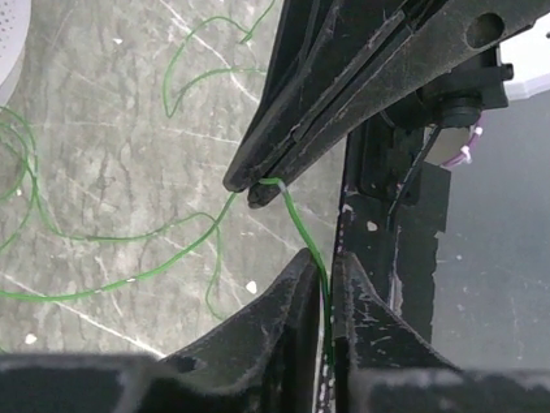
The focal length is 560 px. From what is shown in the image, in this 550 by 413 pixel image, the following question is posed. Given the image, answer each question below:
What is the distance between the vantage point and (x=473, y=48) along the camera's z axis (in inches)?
5.14

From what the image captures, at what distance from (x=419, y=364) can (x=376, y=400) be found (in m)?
0.038

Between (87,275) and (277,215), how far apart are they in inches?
6.12

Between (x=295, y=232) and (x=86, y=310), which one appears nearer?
(x=86, y=310)

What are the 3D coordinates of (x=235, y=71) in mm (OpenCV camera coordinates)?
(-32, -116, 486)

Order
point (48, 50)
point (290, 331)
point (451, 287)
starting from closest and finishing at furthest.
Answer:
point (290, 331) < point (48, 50) < point (451, 287)

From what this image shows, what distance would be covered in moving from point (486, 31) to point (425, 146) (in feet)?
1.412

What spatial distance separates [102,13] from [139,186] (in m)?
0.135

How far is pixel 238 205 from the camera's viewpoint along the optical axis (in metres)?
0.472

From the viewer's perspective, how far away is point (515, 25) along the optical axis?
0.408 ft

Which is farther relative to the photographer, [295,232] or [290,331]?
[295,232]

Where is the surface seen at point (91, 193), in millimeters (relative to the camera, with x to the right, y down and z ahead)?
(-130, -10, 425)

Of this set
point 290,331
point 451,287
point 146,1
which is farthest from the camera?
point 451,287

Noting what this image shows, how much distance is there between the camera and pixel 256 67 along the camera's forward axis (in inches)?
19.47

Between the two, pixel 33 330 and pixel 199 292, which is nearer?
pixel 33 330

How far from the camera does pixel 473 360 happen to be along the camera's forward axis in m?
0.556

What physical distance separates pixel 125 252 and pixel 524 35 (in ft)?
1.111

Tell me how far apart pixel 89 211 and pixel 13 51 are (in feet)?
0.396

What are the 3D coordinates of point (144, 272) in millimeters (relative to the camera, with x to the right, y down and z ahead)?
(-95, 49, 433)

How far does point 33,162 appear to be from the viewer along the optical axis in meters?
0.411

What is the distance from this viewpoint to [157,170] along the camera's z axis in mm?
446

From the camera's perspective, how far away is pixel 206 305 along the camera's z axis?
450 mm

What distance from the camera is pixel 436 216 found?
55.7cm
